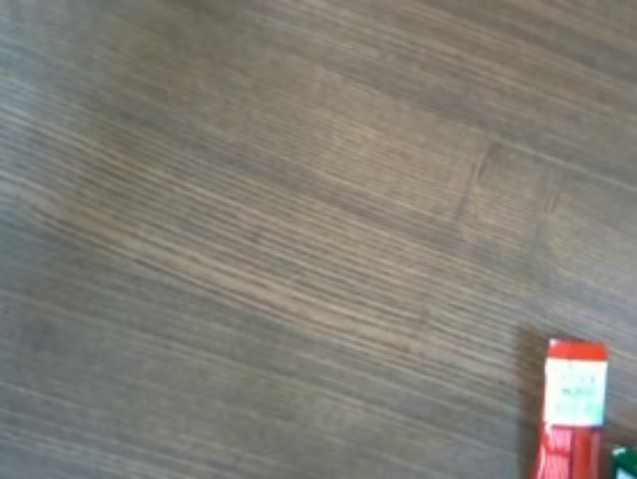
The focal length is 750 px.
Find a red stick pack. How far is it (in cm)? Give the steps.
Location: (569, 459)
Opposite edges: (538, 440), (602, 445)
Span in pixels = sqrt((602 - 538)^2 + (445 - 440)^2) = 64 px
Actual span: about 2.7 cm
Depth = focal length * actual span / span in pixels = 750 * 2.7 / 64 = 31.6 cm
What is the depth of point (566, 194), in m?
0.321
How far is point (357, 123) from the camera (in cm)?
30.9
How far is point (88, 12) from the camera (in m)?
0.296
